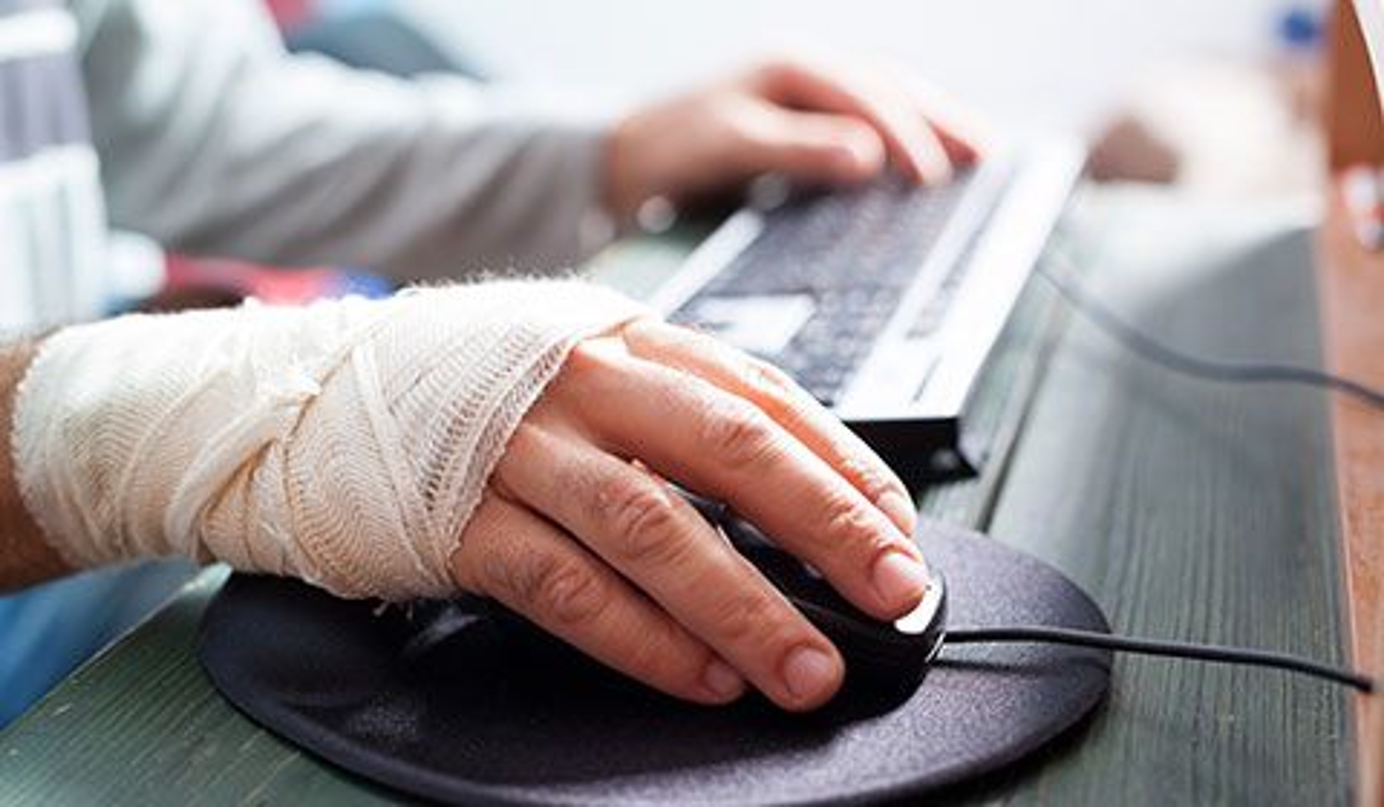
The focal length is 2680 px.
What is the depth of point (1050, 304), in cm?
89.8
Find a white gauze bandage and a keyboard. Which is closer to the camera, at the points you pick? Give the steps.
White gauze bandage: at (292, 427), depth ≈ 60.8 cm
Keyboard: at (880, 292), depth ≈ 80.5 cm
Comparison: 60.8 < 80.5
Answer: white gauze bandage
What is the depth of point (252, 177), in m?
1.089
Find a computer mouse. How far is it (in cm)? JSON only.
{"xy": [785, 572], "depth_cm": 58.3}
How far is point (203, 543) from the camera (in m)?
0.636
